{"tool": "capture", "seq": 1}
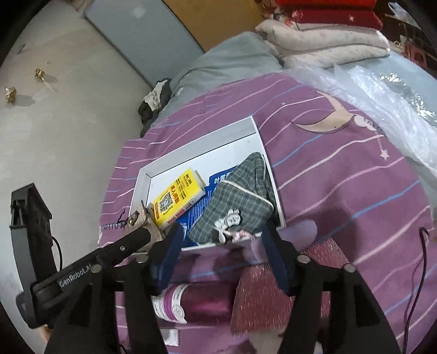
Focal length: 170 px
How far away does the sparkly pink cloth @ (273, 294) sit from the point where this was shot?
roughly 0.105 m
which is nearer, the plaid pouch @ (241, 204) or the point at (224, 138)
the plaid pouch @ (241, 204)
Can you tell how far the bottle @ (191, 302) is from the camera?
roughly 0.136 m
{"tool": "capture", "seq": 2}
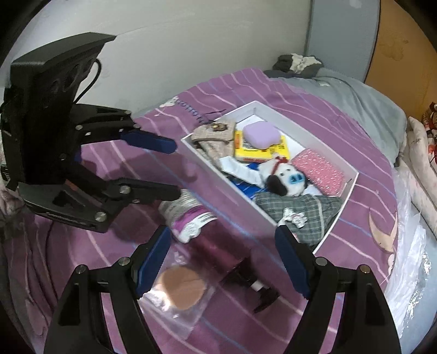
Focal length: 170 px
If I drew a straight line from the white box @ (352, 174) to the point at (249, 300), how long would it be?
roughly 0.268 m
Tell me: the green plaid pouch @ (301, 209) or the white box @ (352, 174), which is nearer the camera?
the green plaid pouch
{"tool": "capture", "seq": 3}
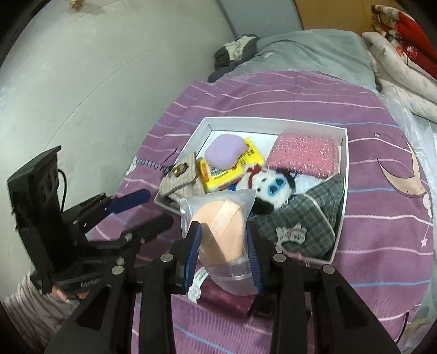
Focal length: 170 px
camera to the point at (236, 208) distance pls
roughly 0.117 m
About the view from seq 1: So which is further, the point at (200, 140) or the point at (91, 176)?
the point at (91, 176)
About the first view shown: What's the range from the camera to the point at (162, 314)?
roughly 0.144 m
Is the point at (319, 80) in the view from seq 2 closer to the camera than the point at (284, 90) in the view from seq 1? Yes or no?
no
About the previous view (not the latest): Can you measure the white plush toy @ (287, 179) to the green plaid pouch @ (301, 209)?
roughly 0.044 m
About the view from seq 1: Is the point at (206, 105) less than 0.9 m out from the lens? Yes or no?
yes
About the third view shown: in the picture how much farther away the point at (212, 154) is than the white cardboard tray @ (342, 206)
roughly 0.115 m
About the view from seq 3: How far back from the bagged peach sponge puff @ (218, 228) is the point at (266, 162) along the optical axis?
roughly 0.113 m
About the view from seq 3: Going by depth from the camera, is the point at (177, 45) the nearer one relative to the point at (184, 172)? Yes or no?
no
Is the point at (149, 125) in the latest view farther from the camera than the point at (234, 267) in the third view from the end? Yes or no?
yes
